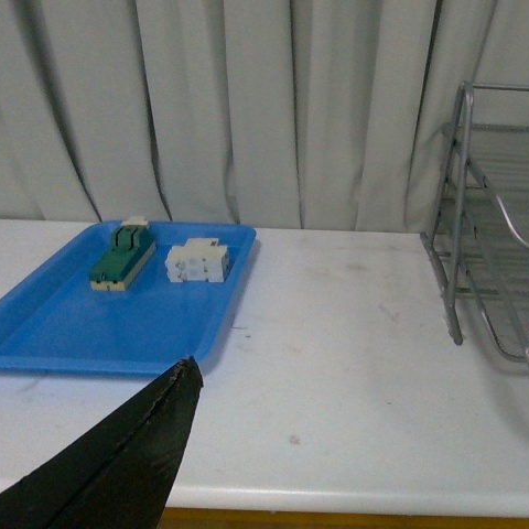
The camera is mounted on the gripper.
Quick check: width of the green switch block located at (122, 256)?
Answer: Approximately 6 cm.
the white terminal block located at (197, 262) how wide
Answer: Approximately 8 cm.
How far is the blue tray located at (46, 331) from me, looking through this camera?
Answer: Approximately 51 cm.
Compare the depth of the pale curtain located at (255, 111) and the white tabletop located at (332, 331); which is closer to the camera?
Answer: The white tabletop.
